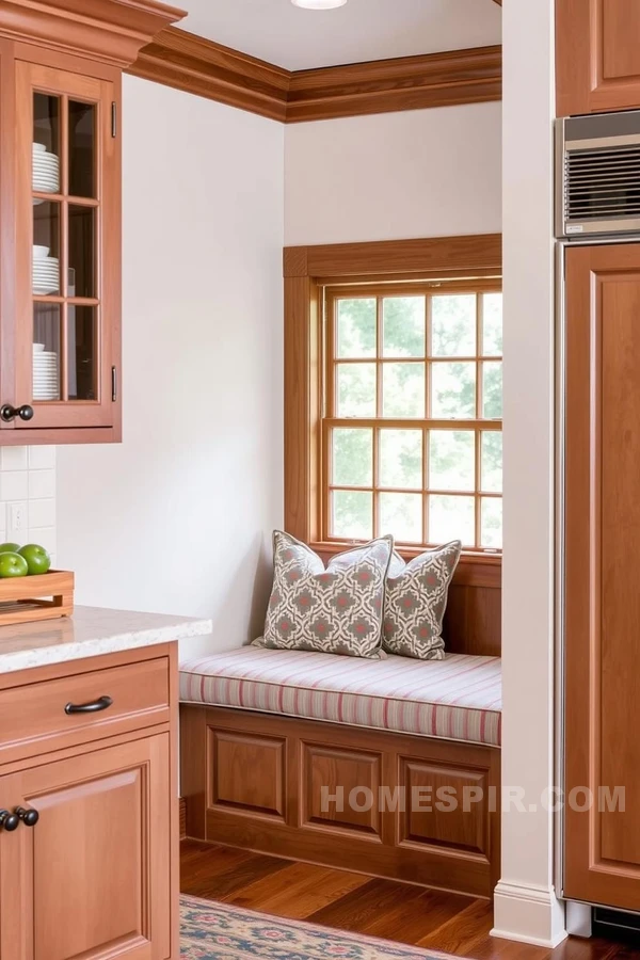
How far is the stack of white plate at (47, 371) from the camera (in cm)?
320.5
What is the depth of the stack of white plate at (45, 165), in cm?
317.4
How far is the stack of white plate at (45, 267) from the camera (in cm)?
319.1
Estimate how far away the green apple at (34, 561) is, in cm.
318.2
